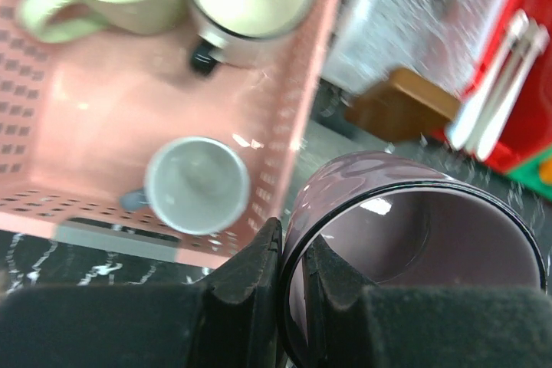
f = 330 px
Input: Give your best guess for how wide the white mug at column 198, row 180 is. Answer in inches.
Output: About 2.8 in across.
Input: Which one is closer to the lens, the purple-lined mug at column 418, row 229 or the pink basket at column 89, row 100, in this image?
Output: It looks like the purple-lined mug is nearer.
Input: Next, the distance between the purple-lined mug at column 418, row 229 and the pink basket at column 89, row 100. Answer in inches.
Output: Roughly 11.1 in in a straight line.
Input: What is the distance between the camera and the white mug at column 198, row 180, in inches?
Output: Around 10.4 in.
